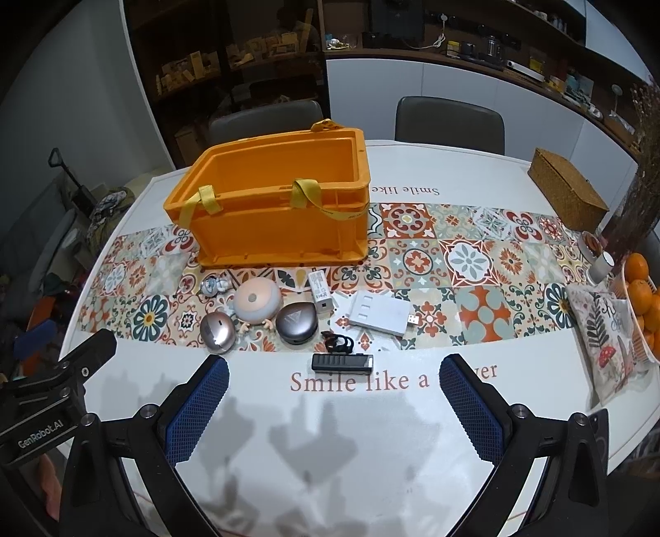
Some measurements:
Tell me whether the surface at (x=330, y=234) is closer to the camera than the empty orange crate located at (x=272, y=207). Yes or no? no
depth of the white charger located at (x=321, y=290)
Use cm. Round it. 33 cm
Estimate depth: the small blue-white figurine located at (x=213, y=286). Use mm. 362 mm
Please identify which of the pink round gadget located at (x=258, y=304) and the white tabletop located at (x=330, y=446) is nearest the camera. the white tabletop
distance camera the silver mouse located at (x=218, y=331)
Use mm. 312 mm
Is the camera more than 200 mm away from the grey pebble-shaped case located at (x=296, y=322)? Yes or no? yes
